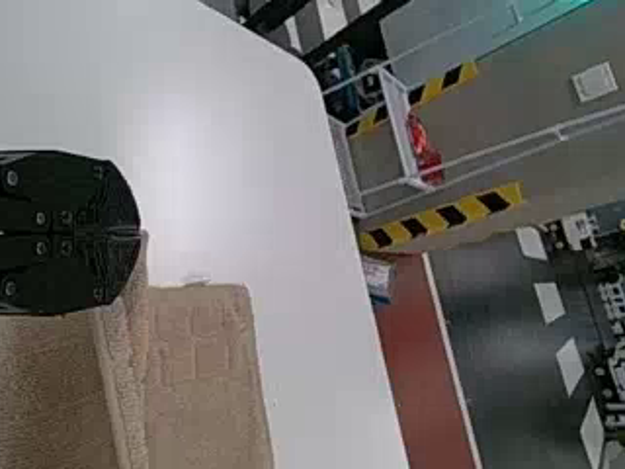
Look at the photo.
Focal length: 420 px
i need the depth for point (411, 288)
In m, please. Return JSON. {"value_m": 2.773}
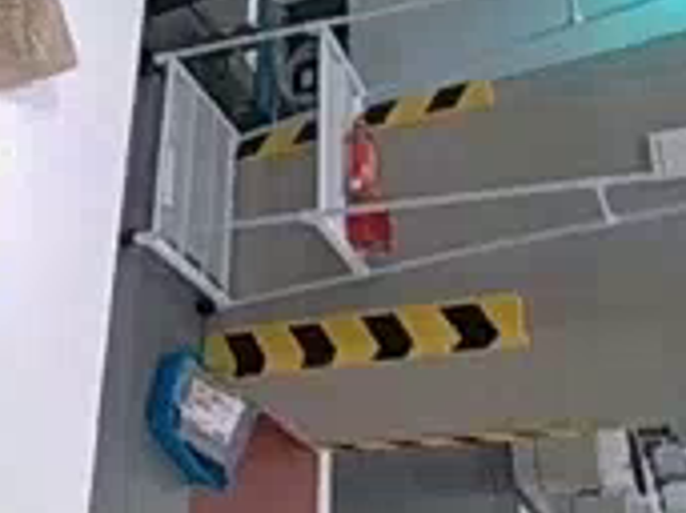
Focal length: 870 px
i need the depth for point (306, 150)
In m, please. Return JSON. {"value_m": 2.454}
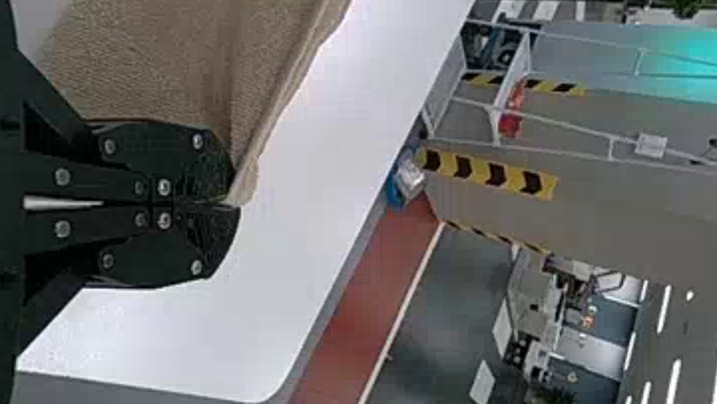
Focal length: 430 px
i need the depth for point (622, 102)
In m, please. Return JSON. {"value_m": 2.207}
